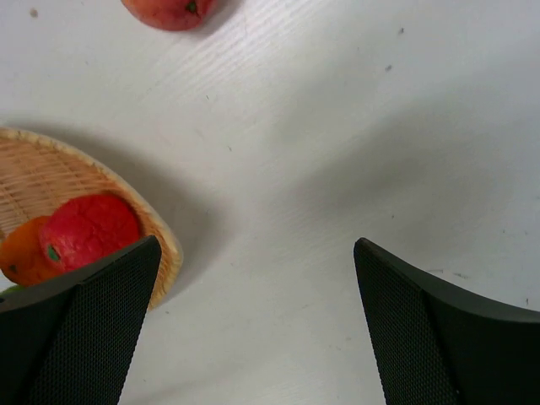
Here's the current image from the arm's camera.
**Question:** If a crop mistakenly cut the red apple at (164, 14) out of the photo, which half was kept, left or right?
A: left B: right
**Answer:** B

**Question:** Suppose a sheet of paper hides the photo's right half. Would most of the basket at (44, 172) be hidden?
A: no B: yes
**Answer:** A

